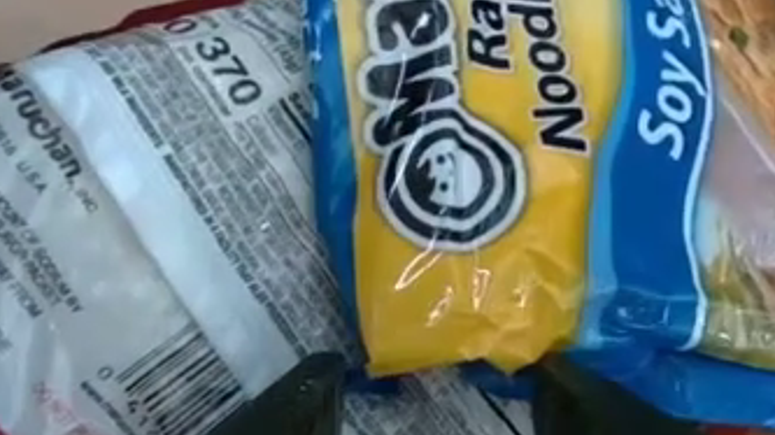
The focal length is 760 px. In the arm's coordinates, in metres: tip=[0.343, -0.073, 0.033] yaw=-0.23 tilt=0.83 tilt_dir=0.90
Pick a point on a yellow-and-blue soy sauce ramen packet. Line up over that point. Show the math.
Yellow-and-blue soy sauce ramen packet: at (580, 194)
Where the gripper would land: (432, 381)
Offset right in the picture ~ 0.020 m
Offset up in the picture ~ 0.028 m
Picture right, in the arm's axes = (cos(yaw), sin(yaw)) = (cos(-0.23), sin(-0.23)) = (0.974, -0.228)
Picture up, in the arm's axes = (-sin(yaw), cos(yaw)) = (0.228, 0.974)
Move = offset right * picture right + offset up * picture up = 0.020 * (0.974, -0.228) + 0.028 * (0.228, 0.974) = (0.026, 0.023) m
Target = tip + move = (0.343, -0.073) + (0.026, 0.023) = (0.369, -0.050) m
Distance to move = sqrt(0.026**2 + 0.023**2) = 0.035 m
Lined up before the move (within 0.02 m)? 0.035 >= 0.02, so no
